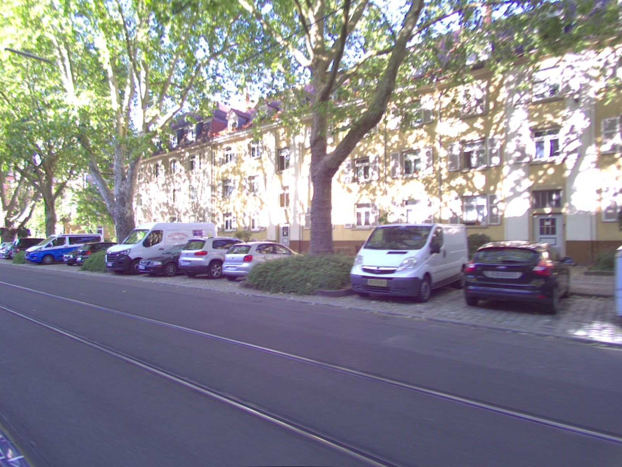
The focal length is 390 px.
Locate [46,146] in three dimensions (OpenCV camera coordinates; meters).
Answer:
(-20.51, -6.53, 29.07)

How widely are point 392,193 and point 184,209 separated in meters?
22.0

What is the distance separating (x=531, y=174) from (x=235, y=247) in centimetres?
1476

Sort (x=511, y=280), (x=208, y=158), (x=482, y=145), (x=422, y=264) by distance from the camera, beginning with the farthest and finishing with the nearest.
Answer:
(x=208, y=158) → (x=482, y=145) → (x=422, y=264) → (x=511, y=280)

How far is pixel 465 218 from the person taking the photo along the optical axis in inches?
850

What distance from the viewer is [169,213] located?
39251 mm

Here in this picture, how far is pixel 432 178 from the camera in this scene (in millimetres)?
22544

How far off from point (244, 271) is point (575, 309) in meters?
9.48

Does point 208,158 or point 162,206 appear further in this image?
point 162,206

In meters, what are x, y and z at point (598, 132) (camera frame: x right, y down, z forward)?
(12.79, -4.38, 17.94)

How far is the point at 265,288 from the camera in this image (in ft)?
37.9

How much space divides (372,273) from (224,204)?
2657cm

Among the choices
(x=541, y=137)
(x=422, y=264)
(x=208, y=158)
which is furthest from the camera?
(x=208, y=158)

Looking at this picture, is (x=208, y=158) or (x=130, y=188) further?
(x=208, y=158)

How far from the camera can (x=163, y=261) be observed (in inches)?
634

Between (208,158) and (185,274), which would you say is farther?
(208,158)

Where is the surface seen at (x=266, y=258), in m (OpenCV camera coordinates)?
(-1.39, 0.76, 12.05)

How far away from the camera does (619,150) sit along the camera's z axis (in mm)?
17459

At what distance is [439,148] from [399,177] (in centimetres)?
280

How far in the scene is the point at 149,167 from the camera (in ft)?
137

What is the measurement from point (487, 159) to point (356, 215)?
27.8ft

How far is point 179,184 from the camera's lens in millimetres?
38250

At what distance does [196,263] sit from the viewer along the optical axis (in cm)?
1483
